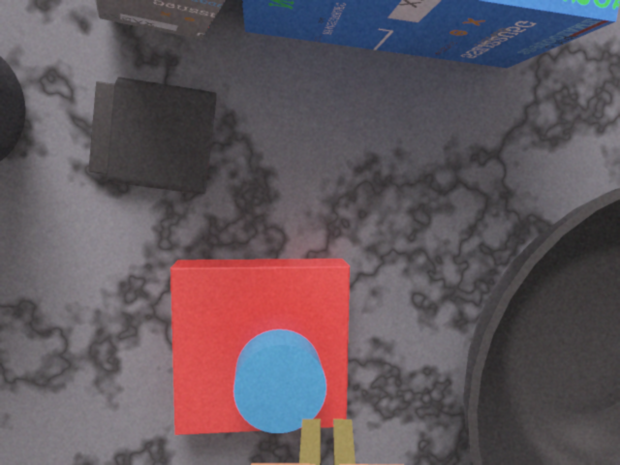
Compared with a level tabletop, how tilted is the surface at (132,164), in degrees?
Approximately 0°.
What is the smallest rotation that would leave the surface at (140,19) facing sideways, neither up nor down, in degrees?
Approximately 0°.
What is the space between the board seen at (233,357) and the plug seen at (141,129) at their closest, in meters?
Approximately 0.026 metres.
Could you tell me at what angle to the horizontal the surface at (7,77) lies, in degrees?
Approximately 85°.
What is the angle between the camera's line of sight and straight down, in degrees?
Approximately 9°.
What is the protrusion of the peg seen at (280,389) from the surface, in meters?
Approximately 0.016 metres.
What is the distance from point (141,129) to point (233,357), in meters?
Approximately 0.089 metres.
